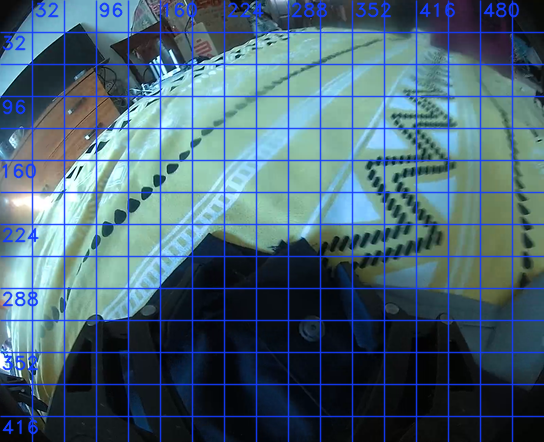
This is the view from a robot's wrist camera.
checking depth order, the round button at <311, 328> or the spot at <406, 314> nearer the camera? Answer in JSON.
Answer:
{"answer": "spot at <406, 314>"}
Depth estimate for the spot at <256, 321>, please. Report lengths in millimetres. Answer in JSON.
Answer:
{"answer_mm": 87}
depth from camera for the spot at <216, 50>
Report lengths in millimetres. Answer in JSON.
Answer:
{"answer_mm": 1079}
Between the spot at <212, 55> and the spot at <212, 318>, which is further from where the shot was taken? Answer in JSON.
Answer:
{"answer": "spot at <212, 55>"}
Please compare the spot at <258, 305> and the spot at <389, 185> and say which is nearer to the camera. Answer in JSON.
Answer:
{"answer": "spot at <258, 305>"}
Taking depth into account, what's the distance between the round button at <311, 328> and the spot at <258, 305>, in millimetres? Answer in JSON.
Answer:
{"answer_mm": 27}
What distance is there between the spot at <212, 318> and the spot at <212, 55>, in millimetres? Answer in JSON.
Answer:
{"answer_mm": 1664}
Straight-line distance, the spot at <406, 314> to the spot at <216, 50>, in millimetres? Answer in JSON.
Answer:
{"answer_mm": 1663}
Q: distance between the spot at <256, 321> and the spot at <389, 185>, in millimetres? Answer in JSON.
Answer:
{"answer_mm": 121}
